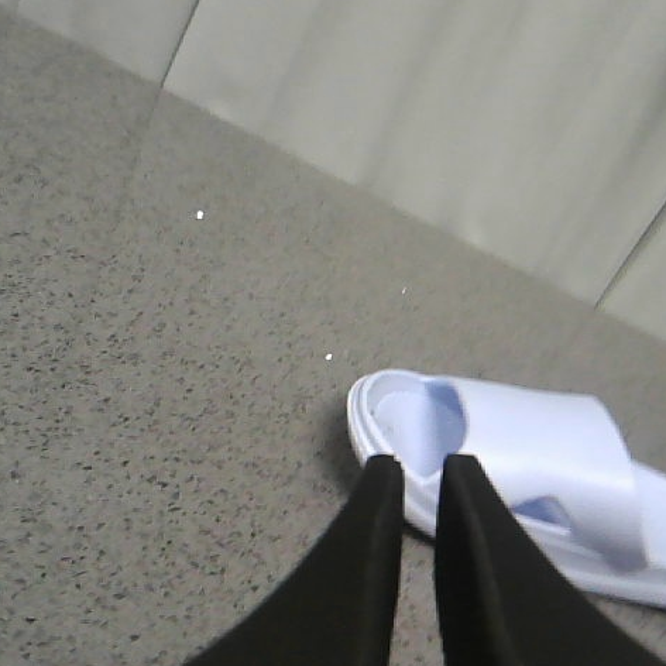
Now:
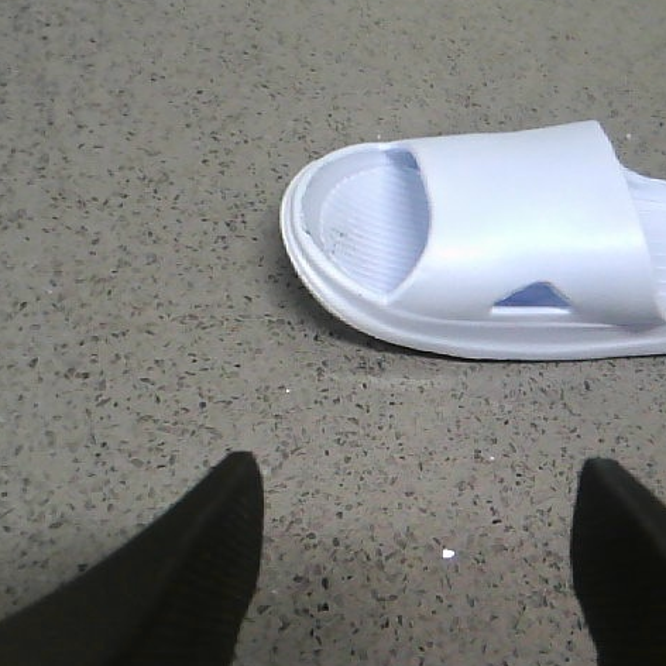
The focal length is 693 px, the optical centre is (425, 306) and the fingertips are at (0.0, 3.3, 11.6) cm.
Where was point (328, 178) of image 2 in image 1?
[385, 386]
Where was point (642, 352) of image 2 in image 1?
[623, 594]
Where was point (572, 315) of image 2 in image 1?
[570, 536]
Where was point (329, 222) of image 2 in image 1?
[380, 417]
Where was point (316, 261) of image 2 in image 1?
[374, 437]
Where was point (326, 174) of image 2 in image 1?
[384, 382]
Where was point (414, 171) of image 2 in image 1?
[448, 400]
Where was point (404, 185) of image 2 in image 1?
[435, 411]
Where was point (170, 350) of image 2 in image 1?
[233, 485]
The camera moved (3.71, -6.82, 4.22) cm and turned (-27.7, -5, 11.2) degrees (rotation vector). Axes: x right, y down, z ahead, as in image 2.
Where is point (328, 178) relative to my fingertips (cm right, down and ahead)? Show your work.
Match in image 1: (385, 386)
Lens distortion: small
Without the rotation = (385, 386) rotated by (27.7, 5, -11.2) degrees = (428, 41)
Shift in y = 41 - 178 = -137 px
Pixels from centre = 41 - 306 = -265 px
Depth = (focal length × move down - pixels from centre × move ahead) / shift = (693 × (-6.82) - (-265) × 4.22) / (-137) = (-4726.26 - (-1118.3)) / (-137) = -3607.96 / (-137) = 26.3 cm
Right of the camera = (x - centre x) × depth / focal length = (328 - 425) × 26.3 / 693 = -3.7 cm
Down from the camera = (y - centre y) × depth / focal length = (178 - 306) × 26.3 / 693 = -4.9 cm
Offset = (right, down, depth) - fingertips = (-3.7, -4.9, 26.3) - (0.0, 3.3, 11.6) = (-3.7, -8.2, 14.7) cm
Is that point where the fingertips would close? no
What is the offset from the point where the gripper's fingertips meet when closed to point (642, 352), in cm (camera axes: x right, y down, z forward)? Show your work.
Match in image 1: (623, 594)
Lens distortion: small
Without the rotation = (623, 594) rotated by (27.7, 5, -11.2) degrees = (695, 201)
Shift in y = 201 - 352 = -151 px
Pixels from centre = 201 - 306 = -105 px
Depth = (focal length × move down - pixels from centre × move ahead) / shift = (693 × (-6.82) - (-105) × 4.22) / (-151) = (-4726.26 - (-443.1)) / (-151) = -4283.16 / (-151) = 28.4 cm
Right of the camera = (x - centre x) × depth / focal length = (642 - 425) × 28.4 / 693 = 8.9 cm
Down from the camera = (y - centre y) × depth / focal length = (352 - 306) × 28.4 / 693 = 1.9 cm
Offset = (right, down, depth) - fingertips = (8.9, 1.9, 28.4) - (0.0, 3.3, 11.6) = (8.9, -1.4, 16.8) cm
Is that point where the fingertips would close? no
